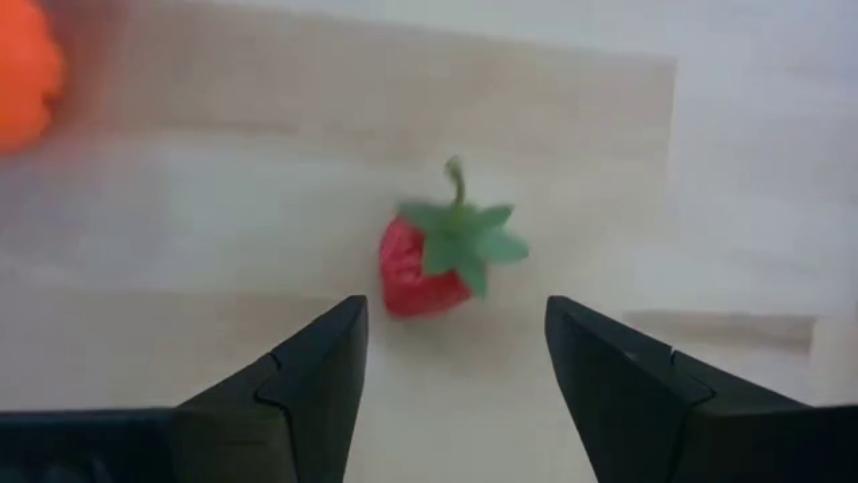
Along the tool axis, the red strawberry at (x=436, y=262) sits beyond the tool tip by 13 millimeters.
